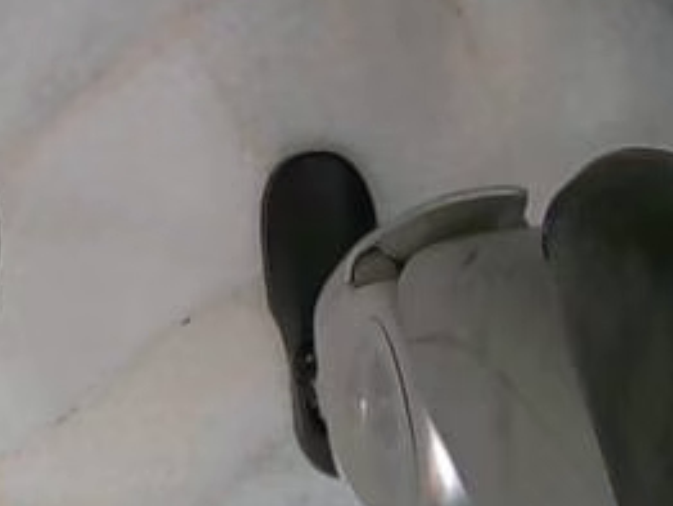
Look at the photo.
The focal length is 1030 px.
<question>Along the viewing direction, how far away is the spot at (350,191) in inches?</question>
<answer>around 23.6 in</answer>
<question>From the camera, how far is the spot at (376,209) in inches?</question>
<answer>around 24.5 in</answer>
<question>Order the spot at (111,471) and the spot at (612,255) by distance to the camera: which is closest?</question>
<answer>the spot at (612,255)</answer>
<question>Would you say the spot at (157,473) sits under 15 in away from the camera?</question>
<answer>no</answer>
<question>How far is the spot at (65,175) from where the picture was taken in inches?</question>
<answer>around 23.6 in</answer>
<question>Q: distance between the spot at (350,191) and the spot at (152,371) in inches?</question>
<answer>around 6.3 in</answer>
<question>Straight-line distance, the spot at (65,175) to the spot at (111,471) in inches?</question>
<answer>around 7.1 in</answer>
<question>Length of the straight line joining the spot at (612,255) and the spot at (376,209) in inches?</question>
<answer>around 20.8 in</answer>
